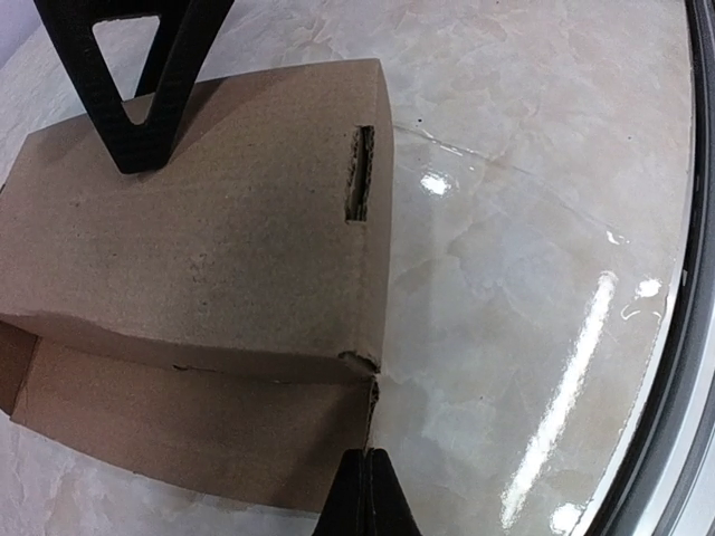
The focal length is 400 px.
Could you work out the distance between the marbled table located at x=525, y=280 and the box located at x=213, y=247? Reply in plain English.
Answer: They're about 106 mm apart.
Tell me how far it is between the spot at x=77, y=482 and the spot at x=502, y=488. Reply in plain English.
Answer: Estimated: 182 mm.
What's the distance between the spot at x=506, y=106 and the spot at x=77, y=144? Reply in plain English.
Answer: Around 187 mm, point to point.
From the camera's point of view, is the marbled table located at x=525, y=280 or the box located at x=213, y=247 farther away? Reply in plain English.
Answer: The more distant is the marbled table.
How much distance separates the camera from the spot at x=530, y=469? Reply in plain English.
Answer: About 113 mm.
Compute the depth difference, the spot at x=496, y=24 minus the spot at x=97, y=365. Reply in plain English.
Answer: 45 mm.
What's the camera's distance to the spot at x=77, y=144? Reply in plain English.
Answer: Around 125 mm.
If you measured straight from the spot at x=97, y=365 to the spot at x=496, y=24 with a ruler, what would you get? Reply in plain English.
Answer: I get 267 mm.
